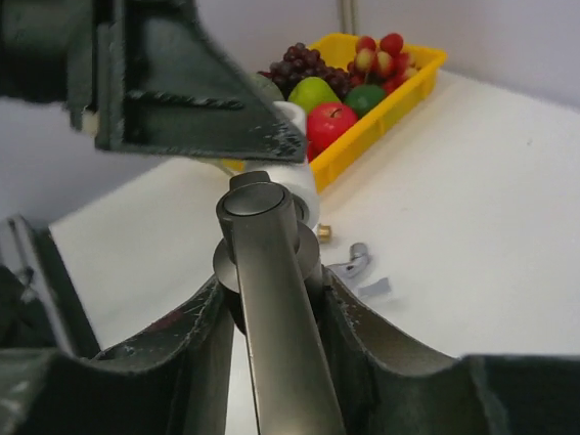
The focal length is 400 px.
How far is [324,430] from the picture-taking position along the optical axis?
7.0 centimetres

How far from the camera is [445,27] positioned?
0.69 metres

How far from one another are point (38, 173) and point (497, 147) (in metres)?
0.70

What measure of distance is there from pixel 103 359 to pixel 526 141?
2.035ft

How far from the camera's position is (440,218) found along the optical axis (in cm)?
48.7

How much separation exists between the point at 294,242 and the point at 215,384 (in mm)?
43

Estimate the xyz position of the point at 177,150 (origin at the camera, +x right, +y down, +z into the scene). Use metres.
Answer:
(-0.048, -0.028, 0.172)

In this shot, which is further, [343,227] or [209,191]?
[209,191]

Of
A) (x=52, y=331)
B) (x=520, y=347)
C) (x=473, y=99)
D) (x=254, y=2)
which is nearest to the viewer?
(x=520, y=347)

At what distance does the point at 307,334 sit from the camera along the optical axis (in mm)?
85

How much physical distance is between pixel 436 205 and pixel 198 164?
375 millimetres

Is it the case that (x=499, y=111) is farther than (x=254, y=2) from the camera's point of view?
No

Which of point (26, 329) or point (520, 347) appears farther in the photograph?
point (26, 329)

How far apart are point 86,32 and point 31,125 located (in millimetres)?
536

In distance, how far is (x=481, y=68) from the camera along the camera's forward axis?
2.223 ft

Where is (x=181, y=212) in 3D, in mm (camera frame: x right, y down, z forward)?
(-157, -7, 582)

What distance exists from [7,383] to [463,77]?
791 millimetres

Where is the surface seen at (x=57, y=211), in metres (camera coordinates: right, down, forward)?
(-0.399, -0.010, 0.682)

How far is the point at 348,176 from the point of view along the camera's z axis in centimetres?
57.1

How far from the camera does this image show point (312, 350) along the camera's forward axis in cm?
8.2

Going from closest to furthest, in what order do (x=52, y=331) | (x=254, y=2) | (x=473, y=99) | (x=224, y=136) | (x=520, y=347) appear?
(x=224, y=136)
(x=520, y=347)
(x=52, y=331)
(x=473, y=99)
(x=254, y=2)

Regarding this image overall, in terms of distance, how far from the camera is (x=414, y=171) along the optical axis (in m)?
0.55

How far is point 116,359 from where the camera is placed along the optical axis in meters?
0.07
